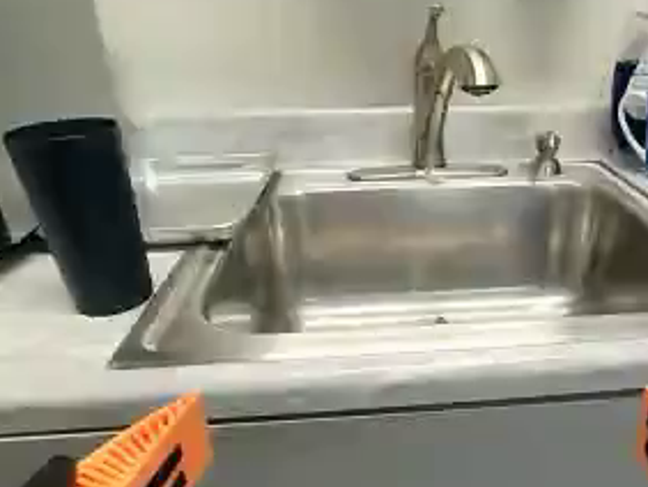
Is the tap @ (433, 111) farther from the camera than the dark cup @ (83, 214)? Write 1 for yes and 0 for no. -> 1
Is the spot at pixel (318, 56) farther from the camera than the spot at pixel (591, 458)? Write 1 for yes and 0 for no. -> 1
Is the sink @ (442, 263) farther from the camera than the microwave @ (42, 53)? Write 1 for yes and 0 for no. -> 1
Is the spot at pixel (623, 35) farther from the camera than the spot at pixel (201, 311)? Write 1 for yes and 0 for no. -> 1
Please tell me the depth of the spot at pixel (456, 263) as seen from the camera. -> Looks like 88.3 cm.
distance from camera to the spot at pixel (242, 76)? -> Roughly 96.5 cm from the viewpoint.
What's the z-distance of the spot at pixel (552, 33) from the camera? -> Its depth is about 89.8 cm.
